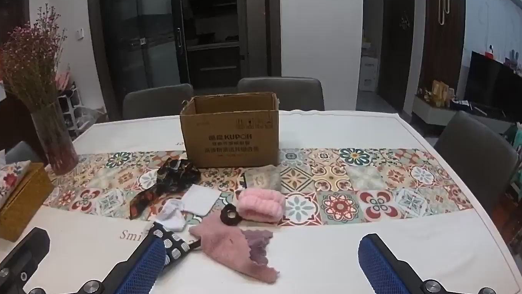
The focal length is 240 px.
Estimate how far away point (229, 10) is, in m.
3.07
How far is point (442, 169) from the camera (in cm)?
55.8
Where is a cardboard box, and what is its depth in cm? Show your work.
Location: (227, 130)
Edge pixels: (182, 132), (278, 128)
Apparent size = √((278 - 182)² + (132 - 128)²) = 96 px
Actual size ≈ 22.8 cm
Depth = focal length × actual size / apparent size = 240 × 22.8 / 96 = 57.0 cm
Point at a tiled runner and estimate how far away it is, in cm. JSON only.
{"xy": [327, 185], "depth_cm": 53.1}
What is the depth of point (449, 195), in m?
0.47
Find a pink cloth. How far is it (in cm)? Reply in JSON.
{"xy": [242, 251], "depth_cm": 37.7}
